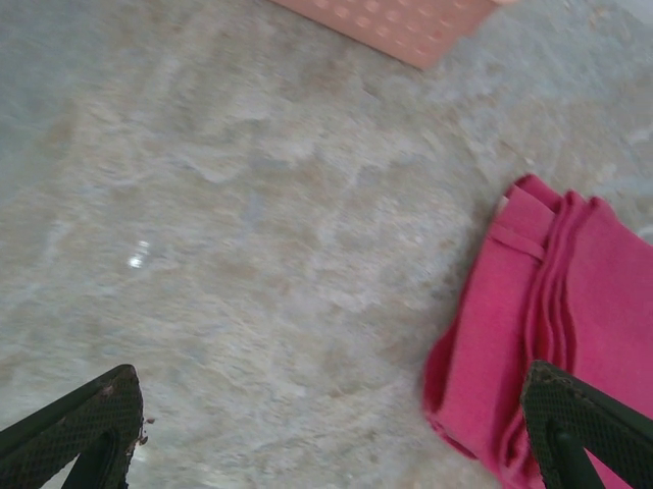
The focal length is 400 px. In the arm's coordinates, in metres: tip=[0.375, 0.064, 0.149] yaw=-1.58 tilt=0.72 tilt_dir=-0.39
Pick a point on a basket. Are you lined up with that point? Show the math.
Basket: at (398, 20)
Where the gripper would land if lowered vertically: (254, 350)
Gap right in the picture ≈ 0.079 m
Gap up in the picture ≈ 0.205 m
Picture right, in the arm's axes = (cos(yaw), sin(yaw)) = (cos(-1.58), sin(-1.58)) = (-0.009, -1.000)
Picture up, in the arm's axes = (-sin(yaw), cos(yaw)) = (1.000, -0.009)
Move = gap right × picture right + gap up × picture up = 0.079 × (-0.009, -1.000) + 0.205 × (1.000, -0.009) = (0.204, -0.081) m
Goal = tip + move = (0.375, 0.064) + (0.204, -0.081) = (0.579, -0.017) m
Length of the move = √(0.204² + (-0.081)²) = 0.219 m
Lined up (within 0.02 m)? 0.219 ≥ 0.02, so no
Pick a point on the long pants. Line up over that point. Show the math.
Long pants: at (571, 295)
Where the gripper would land if lowered vertically: (254, 350)
Gap right in the picture ≈ 0.211 m
Gap up in the picture ≈ 0.033 m
Picture right, in the arm's axes = (cos(yaw), sin(yaw)) = (cos(-1.58), sin(-1.58)) = (-0.009, -1.000)
Picture up, in the arm's axes = (-sin(yaw), cos(yaw)) = (1.000, -0.009)
Move = gap right × picture right + gap up × picture up = 0.211 × (-0.009, -1.000) + 0.033 × (1.000, -0.009) = (0.031, -0.211) m
Goal = tip + move = (0.375, 0.064) + (0.031, -0.211) = (0.406, -0.147) m
Length of the move = √(0.031² + (-0.211)²) = 0.213 m
Lined up already (within 0.02 m)? 0.213 ≥ 0.02, so no
